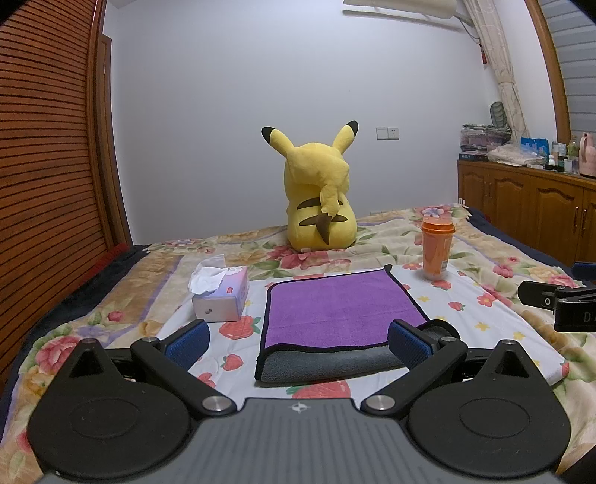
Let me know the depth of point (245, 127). 1.68 meters.
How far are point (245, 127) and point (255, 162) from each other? 0.26 meters.
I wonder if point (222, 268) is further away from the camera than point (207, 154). No.
